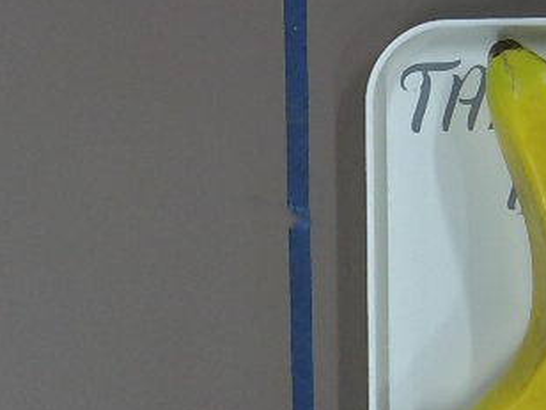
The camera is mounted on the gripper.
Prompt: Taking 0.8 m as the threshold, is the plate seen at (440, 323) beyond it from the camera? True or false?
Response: False

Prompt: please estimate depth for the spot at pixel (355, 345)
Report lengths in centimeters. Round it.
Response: About 38 cm

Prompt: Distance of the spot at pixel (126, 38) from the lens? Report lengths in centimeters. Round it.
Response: About 36 cm

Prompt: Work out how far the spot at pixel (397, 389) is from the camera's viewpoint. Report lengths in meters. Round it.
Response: About 0.38 m

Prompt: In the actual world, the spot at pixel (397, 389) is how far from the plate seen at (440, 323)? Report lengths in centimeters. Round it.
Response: About 4 cm

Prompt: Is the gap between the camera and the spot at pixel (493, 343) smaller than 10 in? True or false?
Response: False

